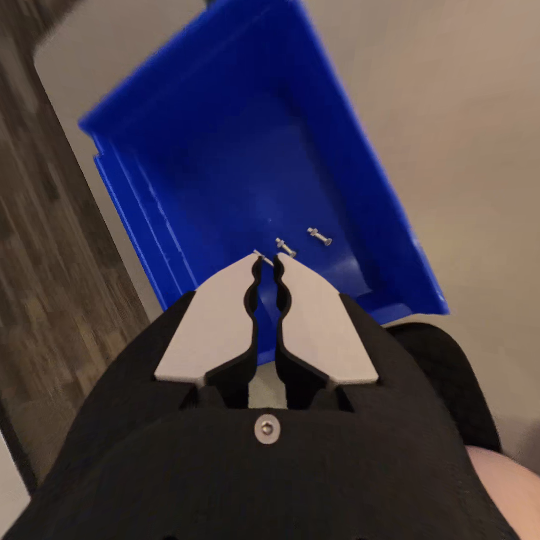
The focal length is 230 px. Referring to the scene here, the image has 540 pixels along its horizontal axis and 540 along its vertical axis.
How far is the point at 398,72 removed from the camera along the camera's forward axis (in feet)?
0.765

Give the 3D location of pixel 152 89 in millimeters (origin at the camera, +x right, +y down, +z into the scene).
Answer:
(-108, -166, 208)

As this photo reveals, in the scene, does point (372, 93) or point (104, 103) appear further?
point (372, 93)

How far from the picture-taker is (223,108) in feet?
0.863

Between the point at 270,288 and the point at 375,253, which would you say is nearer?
the point at 375,253

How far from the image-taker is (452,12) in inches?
8.56

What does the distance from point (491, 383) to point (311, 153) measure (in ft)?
1.045

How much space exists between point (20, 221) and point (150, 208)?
1819mm

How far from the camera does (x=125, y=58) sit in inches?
12.04

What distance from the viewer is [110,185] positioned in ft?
0.697

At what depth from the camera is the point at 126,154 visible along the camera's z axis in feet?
0.809

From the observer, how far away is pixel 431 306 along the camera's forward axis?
0.169m

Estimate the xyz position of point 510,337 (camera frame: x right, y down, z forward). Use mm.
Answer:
(248, 69, 234)

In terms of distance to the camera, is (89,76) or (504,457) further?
(89,76)

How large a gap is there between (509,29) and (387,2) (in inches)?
4.53

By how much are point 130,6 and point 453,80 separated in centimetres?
40.3

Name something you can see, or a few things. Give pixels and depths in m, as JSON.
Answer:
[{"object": "thin bolt", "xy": [267, 260], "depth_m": 0.282}, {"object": "bin", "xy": [222, 163], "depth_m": 0.288}, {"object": "table", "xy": [456, 122], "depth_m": 0.226}]

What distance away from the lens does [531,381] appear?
234mm
